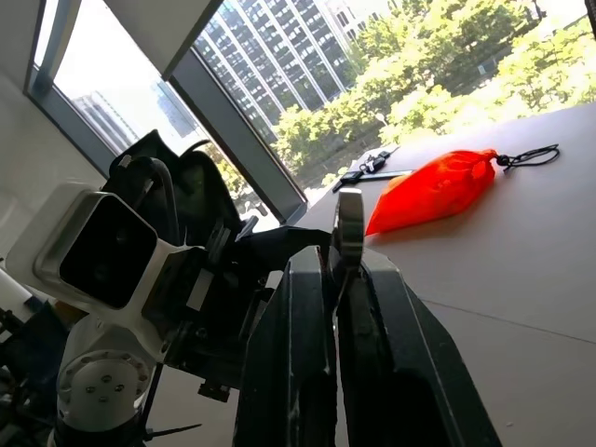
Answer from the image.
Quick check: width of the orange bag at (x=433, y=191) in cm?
8.2
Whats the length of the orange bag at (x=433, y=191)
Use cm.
17.9
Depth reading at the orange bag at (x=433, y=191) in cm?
51.2
